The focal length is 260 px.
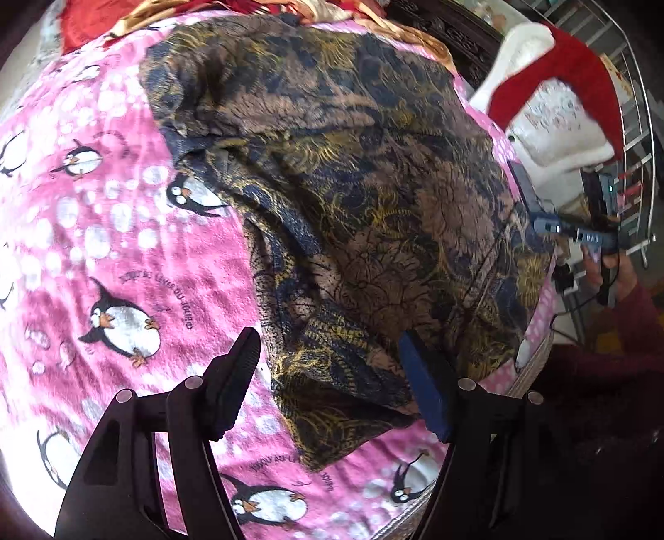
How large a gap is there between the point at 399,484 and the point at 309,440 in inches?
3.94

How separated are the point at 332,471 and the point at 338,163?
0.779ft

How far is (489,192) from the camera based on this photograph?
0.30m

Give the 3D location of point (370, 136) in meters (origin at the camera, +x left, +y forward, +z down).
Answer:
(-0.043, 0.233, -0.139)

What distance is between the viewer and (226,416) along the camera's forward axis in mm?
69

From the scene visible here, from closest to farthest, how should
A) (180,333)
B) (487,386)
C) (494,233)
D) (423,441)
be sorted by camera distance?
(180,333) < (423,441) < (487,386) < (494,233)

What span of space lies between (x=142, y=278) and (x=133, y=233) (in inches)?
1.25

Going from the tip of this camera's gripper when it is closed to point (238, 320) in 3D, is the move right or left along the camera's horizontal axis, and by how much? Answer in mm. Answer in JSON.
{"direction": "left", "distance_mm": 54}

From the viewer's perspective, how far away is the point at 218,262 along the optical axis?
0.497ft

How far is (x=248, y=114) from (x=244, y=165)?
5.9 cm

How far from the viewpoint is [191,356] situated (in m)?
0.13

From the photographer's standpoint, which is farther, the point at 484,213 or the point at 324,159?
the point at 484,213

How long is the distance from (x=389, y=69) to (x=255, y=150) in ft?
0.72

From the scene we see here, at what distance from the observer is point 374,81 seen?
0.23m

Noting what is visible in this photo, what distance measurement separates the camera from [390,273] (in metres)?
0.19

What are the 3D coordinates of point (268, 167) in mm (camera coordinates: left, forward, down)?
(44, 170, -76)

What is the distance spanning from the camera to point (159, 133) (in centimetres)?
15.2

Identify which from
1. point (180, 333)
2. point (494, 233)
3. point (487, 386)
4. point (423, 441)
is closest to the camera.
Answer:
point (180, 333)

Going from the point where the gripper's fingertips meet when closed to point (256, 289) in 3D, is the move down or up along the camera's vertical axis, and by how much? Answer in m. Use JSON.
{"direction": "up", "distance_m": 0.024}

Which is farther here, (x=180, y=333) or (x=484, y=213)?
(x=484, y=213)

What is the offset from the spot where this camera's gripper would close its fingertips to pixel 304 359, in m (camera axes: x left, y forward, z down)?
(0.013, 0.001, 0.012)

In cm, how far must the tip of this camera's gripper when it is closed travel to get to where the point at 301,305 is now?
3.1

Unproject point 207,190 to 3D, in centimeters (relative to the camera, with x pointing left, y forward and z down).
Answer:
(8.7, 16.2, -5.9)

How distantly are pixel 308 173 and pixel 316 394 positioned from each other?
0.16 metres

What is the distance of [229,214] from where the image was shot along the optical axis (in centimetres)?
16.3

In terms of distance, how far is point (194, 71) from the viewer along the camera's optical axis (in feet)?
0.42

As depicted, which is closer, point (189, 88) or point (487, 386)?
point (189, 88)
